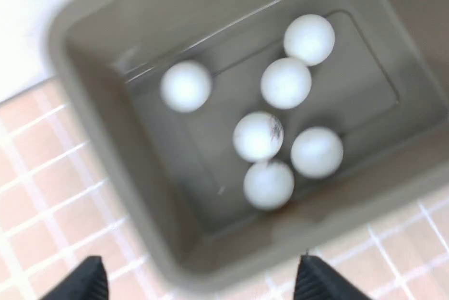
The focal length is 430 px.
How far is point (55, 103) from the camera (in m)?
0.389
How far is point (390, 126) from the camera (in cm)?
36.3
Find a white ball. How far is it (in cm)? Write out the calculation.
Location: (309, 34)
Edge pixels: (288, 27), (332, 50)
Span in pixels = √((332 − 288)² + (50 − 27)²) = 50 px
Real span ≈ 4.0 cm
Distance from the camera = focal length × real span ÷ span in pixels = 430 × 4.0 ÷ 50 = 34.4 cm
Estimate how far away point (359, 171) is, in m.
0.358
